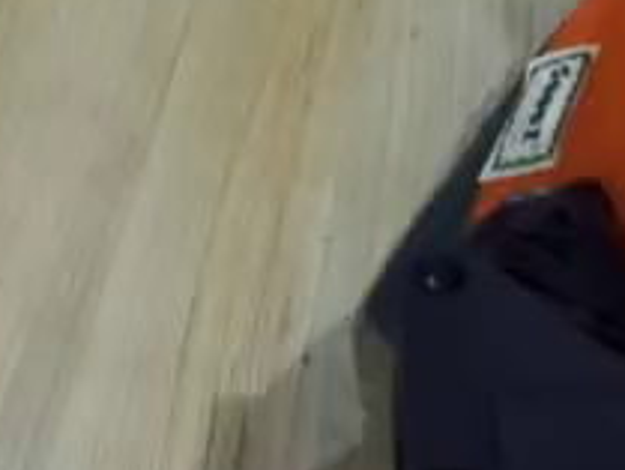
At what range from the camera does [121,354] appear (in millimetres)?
233

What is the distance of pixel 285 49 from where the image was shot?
276 mm

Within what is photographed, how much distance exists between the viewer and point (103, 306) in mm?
236

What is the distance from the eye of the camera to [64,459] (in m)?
0.221

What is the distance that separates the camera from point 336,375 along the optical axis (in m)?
0.243

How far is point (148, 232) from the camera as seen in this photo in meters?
0.245

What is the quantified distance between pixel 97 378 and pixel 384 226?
0.249 ft

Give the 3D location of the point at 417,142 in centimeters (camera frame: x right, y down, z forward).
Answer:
(2.7, -2.4, 27.4)

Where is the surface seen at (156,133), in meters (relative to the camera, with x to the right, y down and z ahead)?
(-0.036, -0.024, 0.256)

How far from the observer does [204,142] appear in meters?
0.258

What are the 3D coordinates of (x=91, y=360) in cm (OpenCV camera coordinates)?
(-4.5, 2.5, 23.0)

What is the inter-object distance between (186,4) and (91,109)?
40mm

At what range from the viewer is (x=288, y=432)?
9.25 inches

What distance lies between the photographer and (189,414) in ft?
0.758
